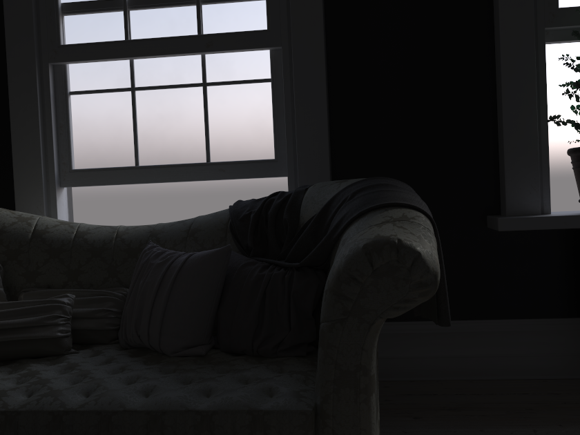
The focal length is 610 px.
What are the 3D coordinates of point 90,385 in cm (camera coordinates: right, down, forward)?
(-69, 58, 215)

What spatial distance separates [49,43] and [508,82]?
8.50 ft

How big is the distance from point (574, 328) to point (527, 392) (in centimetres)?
49

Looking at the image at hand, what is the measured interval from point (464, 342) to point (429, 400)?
471 millimetres

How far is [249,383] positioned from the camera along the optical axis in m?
2.15

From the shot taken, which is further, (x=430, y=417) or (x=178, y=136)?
(x=178, y=136)

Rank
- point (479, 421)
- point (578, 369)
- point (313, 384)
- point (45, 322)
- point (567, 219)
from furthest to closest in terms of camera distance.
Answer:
point (578, 369) > point (567, 219) > point (479, 421) > point (45, 322) > point (313, 384)

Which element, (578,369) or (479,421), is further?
(578,369)

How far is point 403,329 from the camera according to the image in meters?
3.46

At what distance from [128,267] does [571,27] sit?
260cm

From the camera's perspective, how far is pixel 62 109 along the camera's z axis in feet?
11.9

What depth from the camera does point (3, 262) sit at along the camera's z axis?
118 inches

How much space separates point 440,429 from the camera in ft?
8.95

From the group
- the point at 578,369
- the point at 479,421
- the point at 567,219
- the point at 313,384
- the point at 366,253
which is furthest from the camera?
the point at 578,369

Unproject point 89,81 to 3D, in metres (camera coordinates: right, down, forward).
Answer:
(-1.18, -0.80, 3.63)

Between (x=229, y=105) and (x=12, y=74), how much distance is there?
127cm

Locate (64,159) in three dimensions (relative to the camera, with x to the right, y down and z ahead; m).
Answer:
(-1.33, -0.34, 3.64)

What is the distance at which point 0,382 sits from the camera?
7.37 ft

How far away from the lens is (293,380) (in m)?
2.10

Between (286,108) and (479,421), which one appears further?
(286,108)

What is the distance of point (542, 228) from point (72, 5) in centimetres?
289

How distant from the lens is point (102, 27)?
3.54m

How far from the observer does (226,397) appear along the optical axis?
6.49 ft
